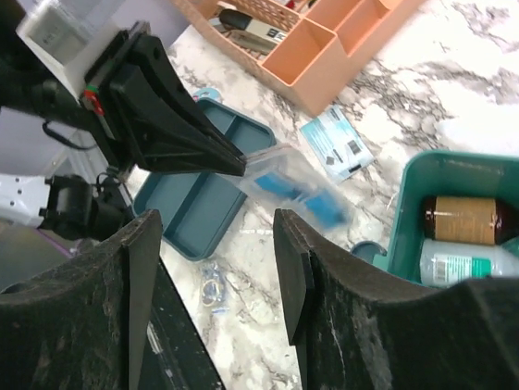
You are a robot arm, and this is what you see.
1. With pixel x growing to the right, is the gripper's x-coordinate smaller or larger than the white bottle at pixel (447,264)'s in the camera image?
smaller
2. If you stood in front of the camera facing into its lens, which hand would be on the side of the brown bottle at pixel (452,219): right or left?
left
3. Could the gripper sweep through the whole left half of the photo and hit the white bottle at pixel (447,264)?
no
